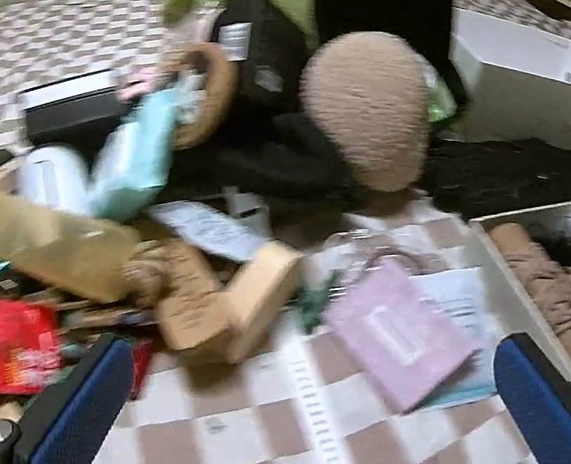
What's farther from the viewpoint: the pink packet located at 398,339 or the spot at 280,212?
The spot at 280,212

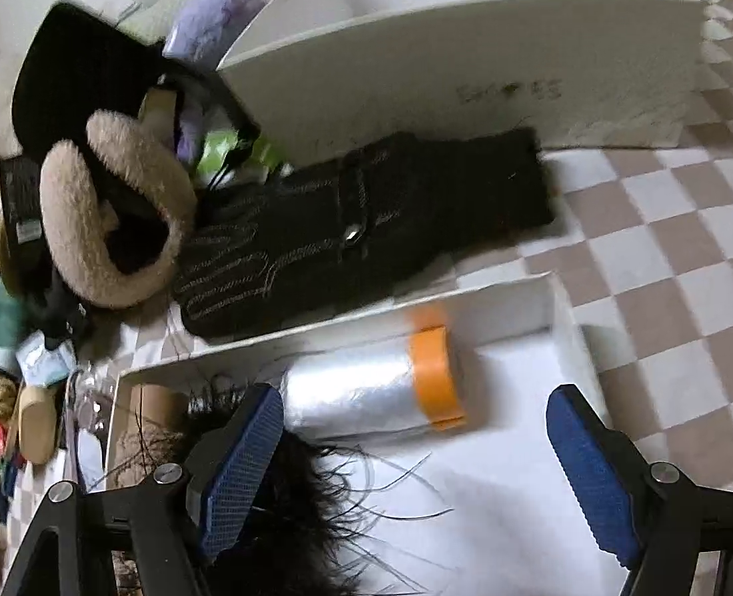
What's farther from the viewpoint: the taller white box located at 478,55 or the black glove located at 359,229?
The black glove

